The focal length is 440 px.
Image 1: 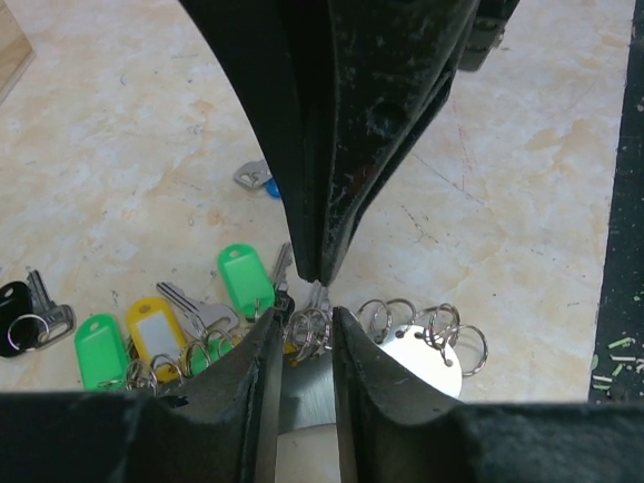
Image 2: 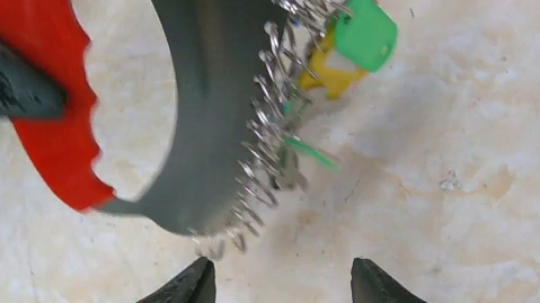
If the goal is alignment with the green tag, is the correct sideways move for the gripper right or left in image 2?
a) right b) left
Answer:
a)
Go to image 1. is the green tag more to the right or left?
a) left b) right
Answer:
a)
